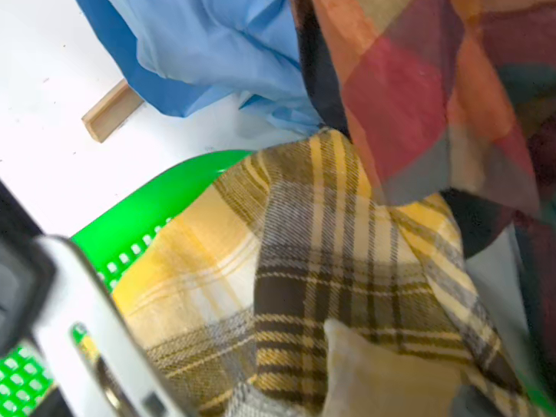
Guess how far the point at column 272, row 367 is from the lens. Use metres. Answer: About 0.206 m.
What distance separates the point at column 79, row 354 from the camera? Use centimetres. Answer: About 8.6 cm.
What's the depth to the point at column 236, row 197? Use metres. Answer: About 0.266 m.
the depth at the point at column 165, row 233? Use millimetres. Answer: About 276 mm.
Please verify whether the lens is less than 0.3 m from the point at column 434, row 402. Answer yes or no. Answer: Yes.
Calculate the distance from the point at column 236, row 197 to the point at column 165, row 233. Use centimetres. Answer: About 4.3 cm.
